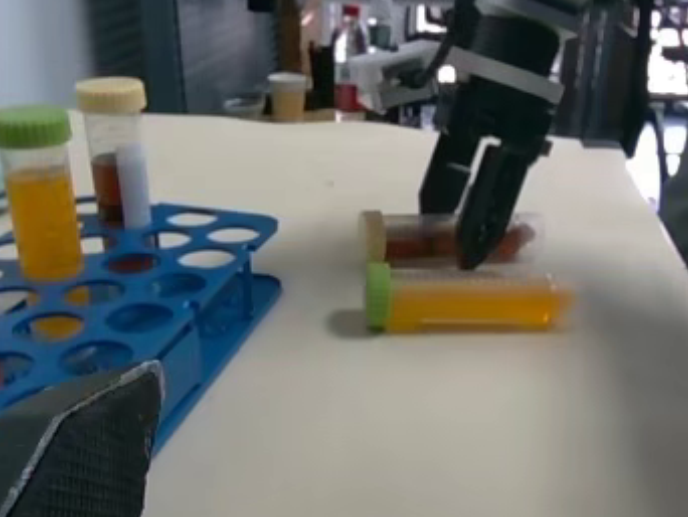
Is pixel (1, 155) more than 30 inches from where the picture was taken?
No

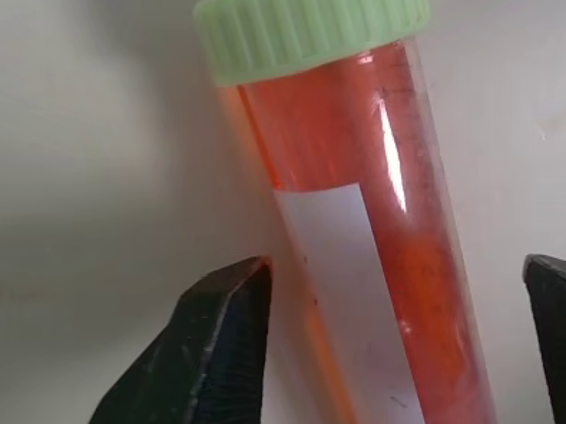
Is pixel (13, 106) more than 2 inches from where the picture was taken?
Yes

